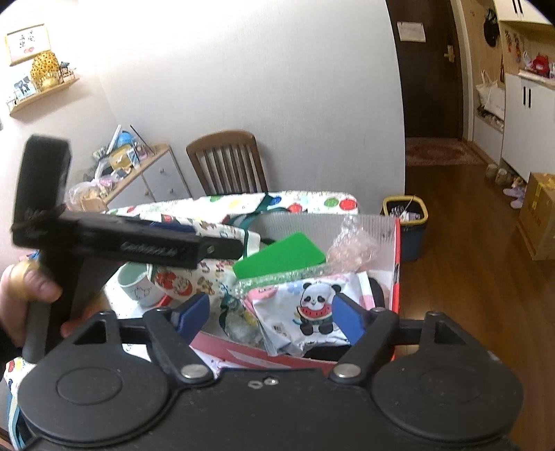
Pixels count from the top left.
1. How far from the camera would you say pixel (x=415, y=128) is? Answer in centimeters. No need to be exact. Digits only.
234
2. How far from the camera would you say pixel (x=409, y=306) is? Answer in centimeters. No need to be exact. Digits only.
109
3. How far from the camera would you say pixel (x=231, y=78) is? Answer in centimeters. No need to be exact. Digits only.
108
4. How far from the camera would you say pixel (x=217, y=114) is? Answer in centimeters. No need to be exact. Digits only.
123
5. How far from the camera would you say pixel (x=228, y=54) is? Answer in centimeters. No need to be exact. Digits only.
100
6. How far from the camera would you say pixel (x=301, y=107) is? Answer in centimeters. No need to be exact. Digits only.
112
